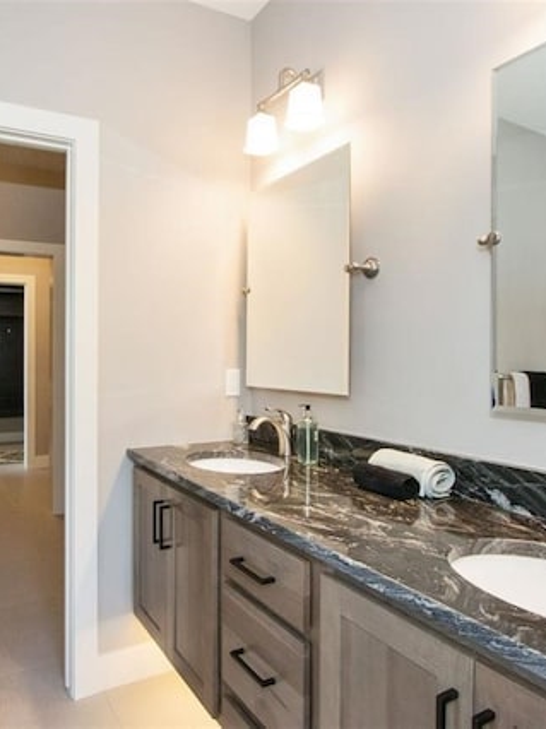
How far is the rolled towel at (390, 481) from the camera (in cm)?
137.3
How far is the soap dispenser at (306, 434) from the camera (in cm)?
185.5
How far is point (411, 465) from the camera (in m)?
1.37
